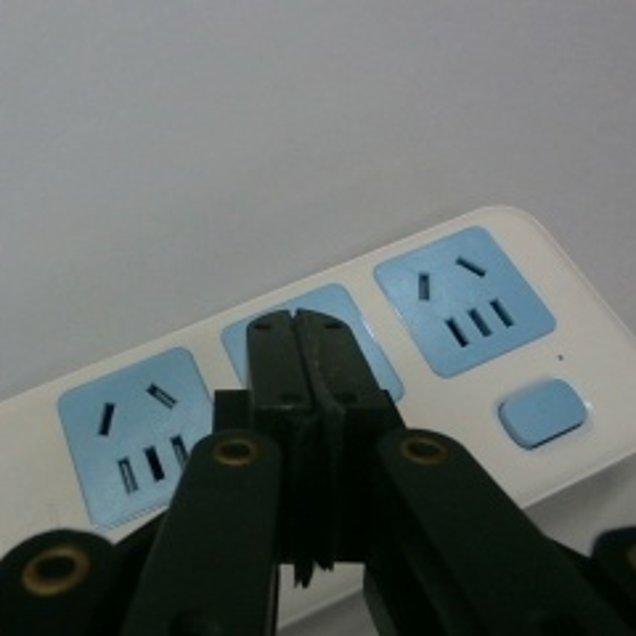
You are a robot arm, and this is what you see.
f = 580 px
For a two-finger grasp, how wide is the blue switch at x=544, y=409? 12 mm
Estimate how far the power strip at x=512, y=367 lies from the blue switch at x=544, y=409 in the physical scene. 12 mm
